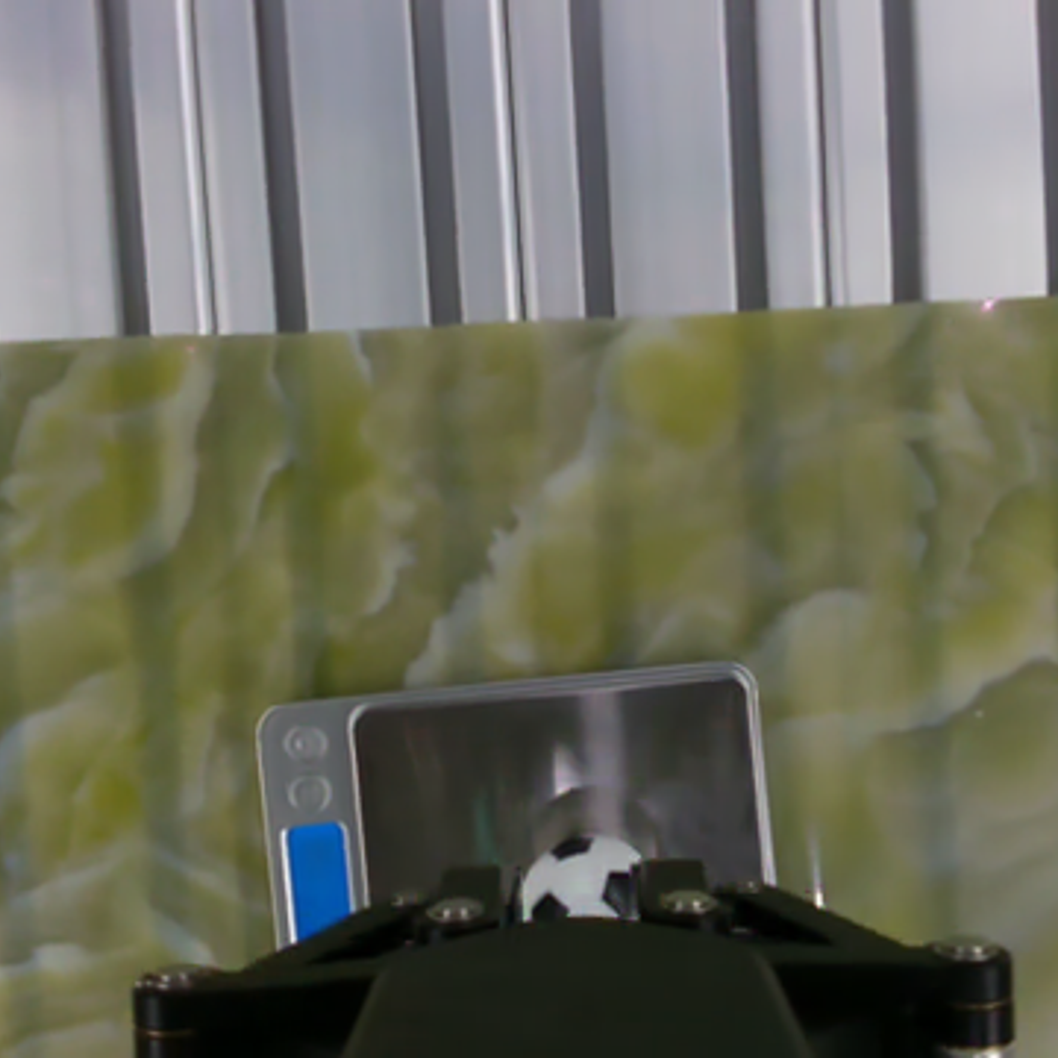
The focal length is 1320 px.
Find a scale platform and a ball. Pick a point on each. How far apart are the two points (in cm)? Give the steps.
Scale platform: at (556, 750), depth ≈ 33.4 cm
Ball: at (580, 874), depth ≈ 29.9 cm
Offset in the image plane ≈ 2.3 cm
Depth offset = 33.4 - 29.9 = 3.5 cm
Total distance = sqrt(offset in the image plane^2 + depth offset^2) = sqrt(2.3^2 + 3.5^2) = 4.2 cm
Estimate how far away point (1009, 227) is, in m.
0.34
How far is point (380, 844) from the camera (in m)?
0.34
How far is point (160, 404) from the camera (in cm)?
34.3
